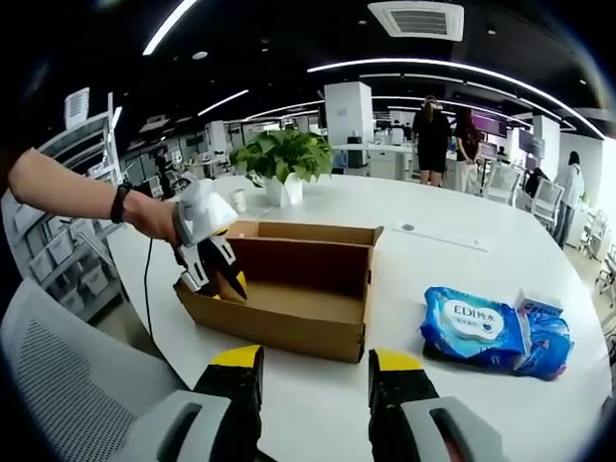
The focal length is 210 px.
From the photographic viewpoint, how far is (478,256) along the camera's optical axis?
0.39m

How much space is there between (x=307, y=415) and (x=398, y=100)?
6.80 m

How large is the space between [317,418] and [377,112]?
6.79 m

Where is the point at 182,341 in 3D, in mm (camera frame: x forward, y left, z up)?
(276, 218, -181)

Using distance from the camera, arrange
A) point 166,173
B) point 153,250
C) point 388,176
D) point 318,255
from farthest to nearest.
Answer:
1. point 166,173
2. point 388,176
3. point 153,250
4. point 318,255

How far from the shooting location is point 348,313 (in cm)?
31.1

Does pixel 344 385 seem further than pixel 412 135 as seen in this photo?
No

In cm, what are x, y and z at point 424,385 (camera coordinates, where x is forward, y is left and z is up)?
(5.3, -4.3, -5.7)

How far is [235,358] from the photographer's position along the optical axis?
0.285 ft

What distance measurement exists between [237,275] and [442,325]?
1.051 feet

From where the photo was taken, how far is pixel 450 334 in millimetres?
202

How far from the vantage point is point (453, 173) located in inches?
92.27

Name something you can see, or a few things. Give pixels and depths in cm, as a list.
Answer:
- potted plant (282,159): 67.7 cm
- blue wipes pack (486,328): 19.0 cm
- box (287,328): 23.0 cm

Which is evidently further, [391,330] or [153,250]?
[153,250]

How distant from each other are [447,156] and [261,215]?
2.81 metres

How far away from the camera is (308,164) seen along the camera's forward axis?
719mm

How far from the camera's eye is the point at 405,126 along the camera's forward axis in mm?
5142

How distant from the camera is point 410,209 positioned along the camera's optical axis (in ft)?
2.24
